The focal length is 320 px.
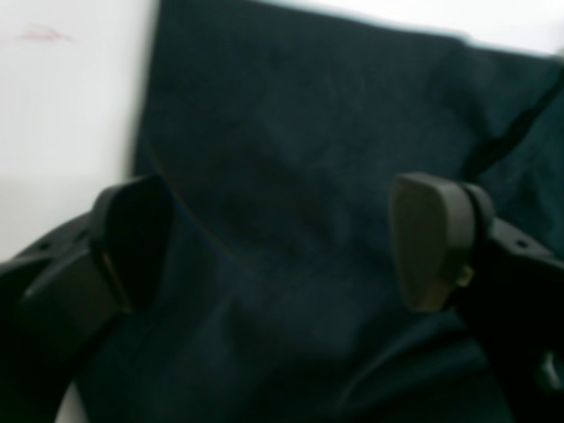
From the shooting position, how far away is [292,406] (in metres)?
0.17

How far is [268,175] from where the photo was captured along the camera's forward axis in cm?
19.3

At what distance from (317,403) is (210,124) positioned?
16.7 centimetres

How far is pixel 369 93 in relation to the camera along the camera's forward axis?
0.19 meters

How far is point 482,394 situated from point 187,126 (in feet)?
0.74

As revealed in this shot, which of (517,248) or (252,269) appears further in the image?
(252,269)

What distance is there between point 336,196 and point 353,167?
2.1cm

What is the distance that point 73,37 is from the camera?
0.634ft

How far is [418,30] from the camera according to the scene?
193mm

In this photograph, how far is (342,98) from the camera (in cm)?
19.4

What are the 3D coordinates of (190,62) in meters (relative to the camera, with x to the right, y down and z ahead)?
(-0.054, -0.088, 0.191)

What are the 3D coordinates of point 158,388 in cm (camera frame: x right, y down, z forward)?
(-6.6, 9.5, 17.0)

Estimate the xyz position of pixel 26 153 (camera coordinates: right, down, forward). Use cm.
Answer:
(-15.3, -3.5, 19.4)

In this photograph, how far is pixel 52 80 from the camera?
0.635 ft

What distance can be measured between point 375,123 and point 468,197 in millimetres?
133

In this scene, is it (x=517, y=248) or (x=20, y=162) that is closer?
(x=517, y=248)

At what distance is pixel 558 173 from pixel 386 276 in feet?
0.41

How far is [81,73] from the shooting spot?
0.19 metres

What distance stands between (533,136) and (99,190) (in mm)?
266

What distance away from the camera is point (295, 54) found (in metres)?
0.19
